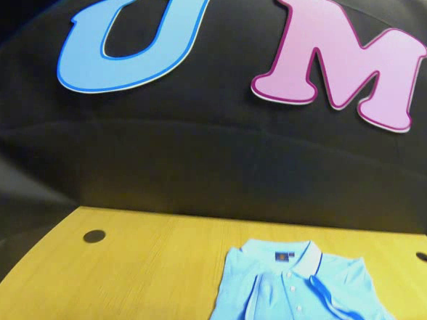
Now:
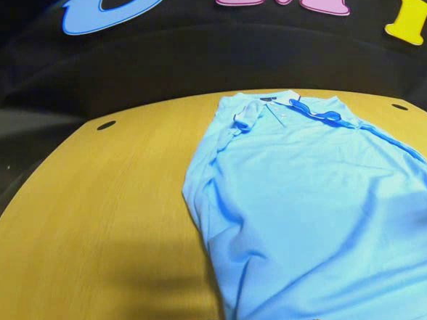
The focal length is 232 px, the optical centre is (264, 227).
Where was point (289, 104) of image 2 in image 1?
[308, 275]
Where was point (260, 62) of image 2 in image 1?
[286, 193]
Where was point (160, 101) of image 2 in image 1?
[161, 214]
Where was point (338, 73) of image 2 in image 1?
[370, 213]
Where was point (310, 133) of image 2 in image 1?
out of view
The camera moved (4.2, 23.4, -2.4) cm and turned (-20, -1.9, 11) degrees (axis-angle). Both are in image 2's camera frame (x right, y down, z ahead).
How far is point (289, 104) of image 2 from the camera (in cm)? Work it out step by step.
In image 1: (308, 275)
Lens distortion: too large to triangulate
Depth by eye ≈ 42.8 cm
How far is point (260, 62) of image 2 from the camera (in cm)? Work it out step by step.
In image 1: (286, 193)
Lens distortion: too large to triangulate
Depth by eye ≈ 46.8 cm
